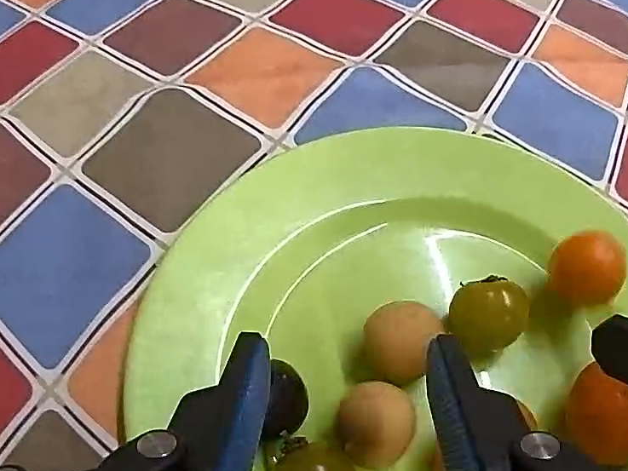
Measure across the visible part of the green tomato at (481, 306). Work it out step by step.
Actual span ≈ 2.8 cm
Endpoints: (461, 284), (513, 342)
Apparent span = √((513 − 461)² + (342 − 284)²) = 78 px
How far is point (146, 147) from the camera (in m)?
0.24
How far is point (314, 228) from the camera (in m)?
0.21
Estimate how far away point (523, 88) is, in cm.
29.2
